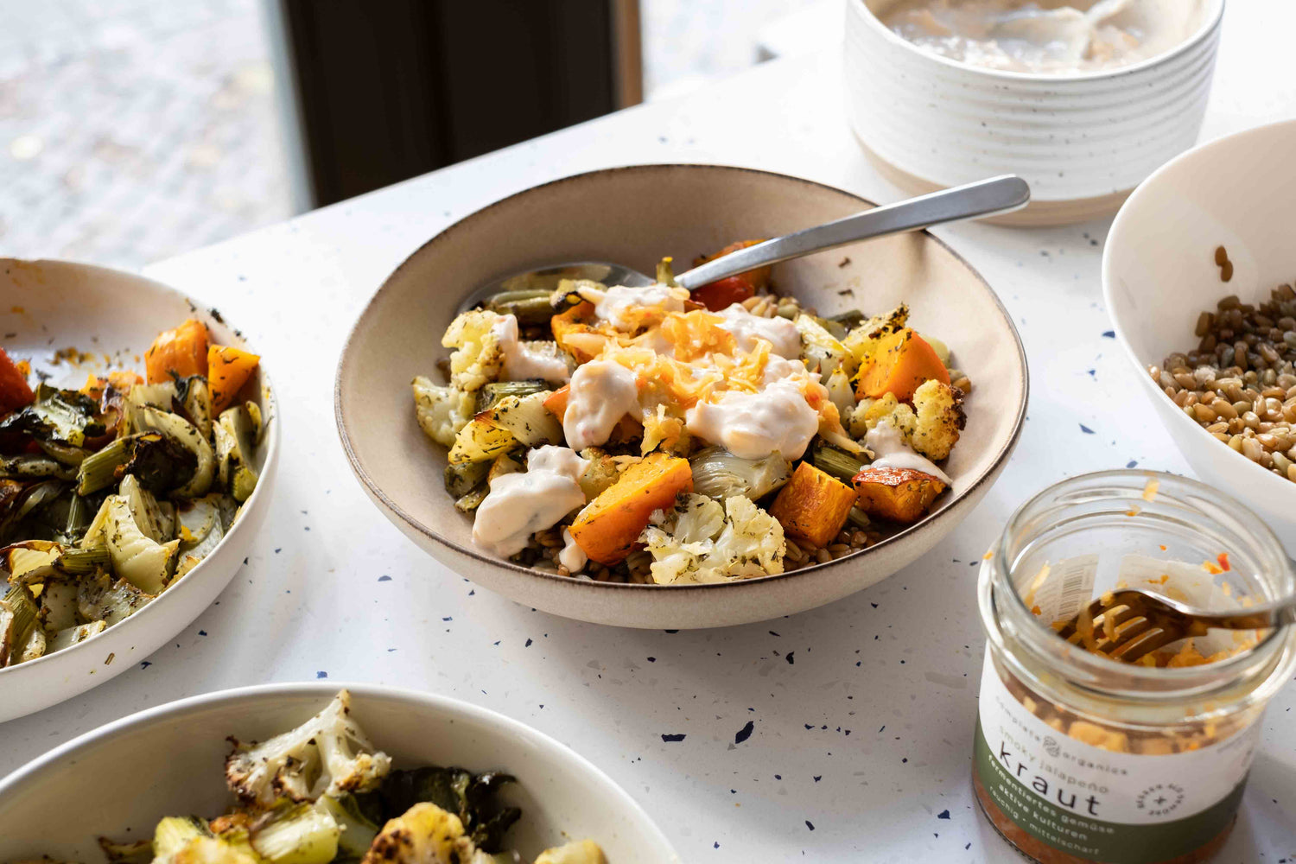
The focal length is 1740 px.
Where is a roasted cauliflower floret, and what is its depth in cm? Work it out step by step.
Position in the image: (308, 759)
Opposite edges: (225, 780), (372, 745)
Size in pixels = √((372 − 225)² + (780 − 745)²) = 151 px
True size ≈ 3.9 cm
Depth = focal length × true size / size in pixels = 1740 × 3.9 / 151 = 44.9 cm
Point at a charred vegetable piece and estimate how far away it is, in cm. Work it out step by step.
Position in the image: (453, 799)
Opposite edges: (383, 781), (517, 817)
Size in pixels = √((517 − 383)² + (817 − 781)²) = 139 px
True size ≈ 3.6 cm
Depth = focal length × true size / size in pixels = 1740 × 3.6 / 139 = 45.1 cm
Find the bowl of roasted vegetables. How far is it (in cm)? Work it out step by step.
Position in the image: (679, 399)
Opposite edges: (337, 399), (1021, 399)
Size in pixels = 1021 − 337 = 684 px
True size ≈ 21.7 cm
Depth = focal length × true size / size in pixels = 1740 × 21.7 / 684 = 55.2 cm
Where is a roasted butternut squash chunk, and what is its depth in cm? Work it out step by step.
Position in the image: (630, 506)
Opposite edges: (582, 549), (686, 459)
Size in pixels = √((686 − 582)² + (549 − 459)²) = 138 px
True size ≈ 4.1 cm
Depth = focal length × true size / size in pixels = 1740 × 4.1 / 138 = 51.7 cm
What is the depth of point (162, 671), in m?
0.527
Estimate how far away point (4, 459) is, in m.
0.560
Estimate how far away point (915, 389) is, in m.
0.557
